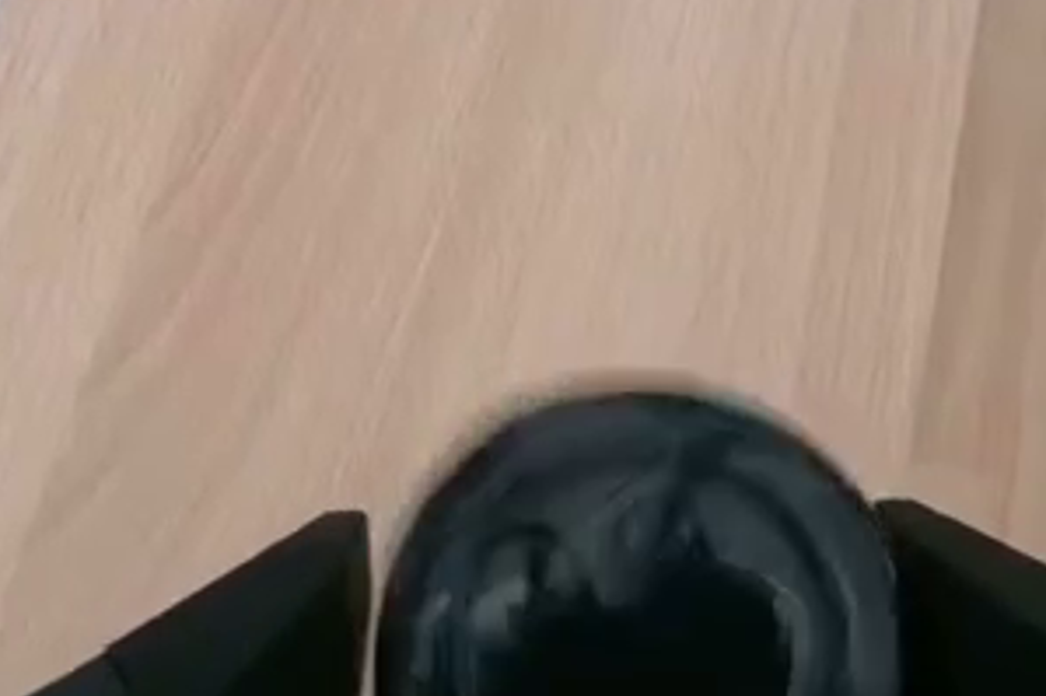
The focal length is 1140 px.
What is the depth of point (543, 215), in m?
0.215
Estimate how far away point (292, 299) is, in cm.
21.1
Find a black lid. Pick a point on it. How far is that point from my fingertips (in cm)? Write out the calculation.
Where the fingertips would meet: pixel (635, 558), depth ≈ 11.0 cm
Black lid: pixel (456, 638), depth ≈ 8.8 cm
Ahead = object depth - fingertip depth = 8.8 - 11.0 = -2.2 cm
Right of the fingertips ≈ -1.6 cm
Down from the fingertips ≈ 0.3 cm
Distance = √(ahead² + right² + down²) = √((-2.2)² + (-1.6)² + 0.3²) = 2.7 cm
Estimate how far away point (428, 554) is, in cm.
9.3
